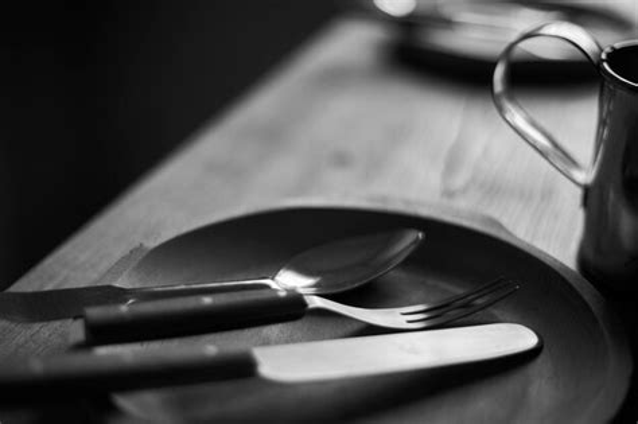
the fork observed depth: 0.53m.
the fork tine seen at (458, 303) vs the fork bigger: The fork.
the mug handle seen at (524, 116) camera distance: 0.65m.
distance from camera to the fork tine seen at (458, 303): 0.56m.
